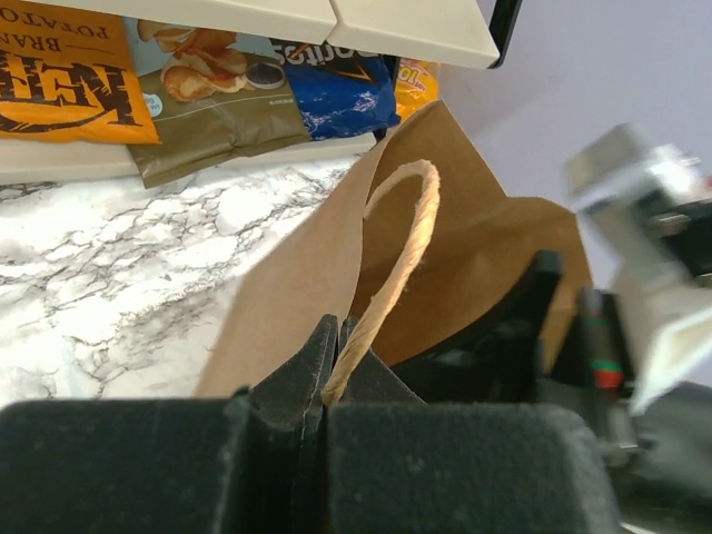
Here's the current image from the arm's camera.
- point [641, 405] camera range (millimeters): 146
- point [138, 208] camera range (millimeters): 412
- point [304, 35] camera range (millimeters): 297
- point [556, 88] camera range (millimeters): 631
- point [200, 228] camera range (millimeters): 447
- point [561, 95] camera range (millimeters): 630
